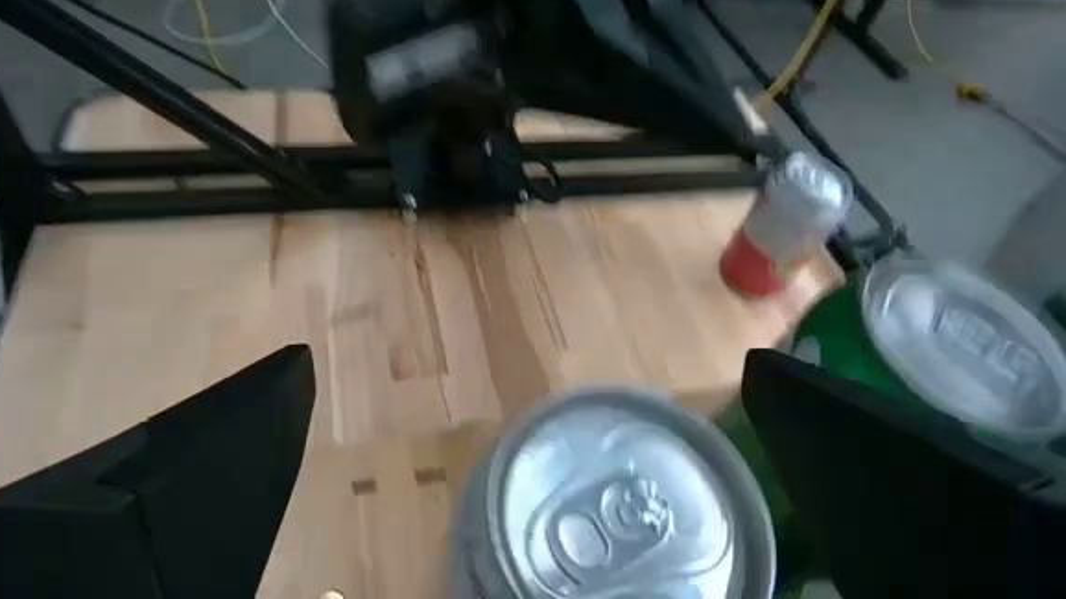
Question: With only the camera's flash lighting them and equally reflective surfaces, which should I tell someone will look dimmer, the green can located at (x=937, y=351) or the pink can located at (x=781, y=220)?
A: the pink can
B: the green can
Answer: A

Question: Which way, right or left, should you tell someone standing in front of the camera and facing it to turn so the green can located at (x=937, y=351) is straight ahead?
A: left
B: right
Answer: A

